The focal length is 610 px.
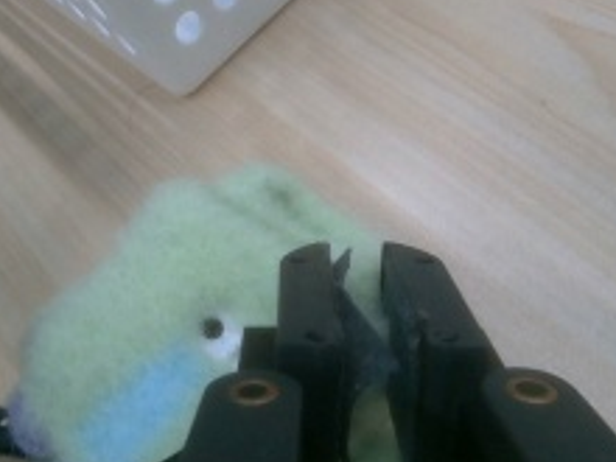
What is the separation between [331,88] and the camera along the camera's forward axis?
18.1 cm

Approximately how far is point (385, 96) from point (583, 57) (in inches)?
2.09

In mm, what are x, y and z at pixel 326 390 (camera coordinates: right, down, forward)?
(2, 20, 74)

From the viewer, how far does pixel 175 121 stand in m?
0.192

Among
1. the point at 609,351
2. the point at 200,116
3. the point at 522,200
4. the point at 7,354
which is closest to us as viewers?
the point at 609,351

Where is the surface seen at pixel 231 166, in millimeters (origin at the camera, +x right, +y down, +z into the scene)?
(-23, -19, 178)

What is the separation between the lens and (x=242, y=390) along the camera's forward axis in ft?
0.227

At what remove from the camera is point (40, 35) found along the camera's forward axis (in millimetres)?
231

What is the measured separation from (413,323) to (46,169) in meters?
0.157

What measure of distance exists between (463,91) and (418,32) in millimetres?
26

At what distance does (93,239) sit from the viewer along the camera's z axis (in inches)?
7.09

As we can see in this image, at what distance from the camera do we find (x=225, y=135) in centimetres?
18.4

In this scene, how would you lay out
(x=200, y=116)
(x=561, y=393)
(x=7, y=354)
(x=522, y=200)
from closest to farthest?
(x=561, y=393) → (x=522, y=200) → (x=7, y=354) → (x=200, y=116)

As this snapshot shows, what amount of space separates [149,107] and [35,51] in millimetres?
65

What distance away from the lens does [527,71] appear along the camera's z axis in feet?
0.544

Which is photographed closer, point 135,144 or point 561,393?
point 561,393

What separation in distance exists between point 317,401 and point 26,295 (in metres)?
0.133

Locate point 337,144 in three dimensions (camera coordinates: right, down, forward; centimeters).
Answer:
(0.8, -2.4, 17.2)

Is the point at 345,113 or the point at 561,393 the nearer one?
the point at 561,393

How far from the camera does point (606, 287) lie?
0.135 meters

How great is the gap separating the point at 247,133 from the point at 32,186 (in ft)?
0.245

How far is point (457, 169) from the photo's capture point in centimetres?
15.8

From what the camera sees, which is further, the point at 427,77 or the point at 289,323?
the point at 427,77
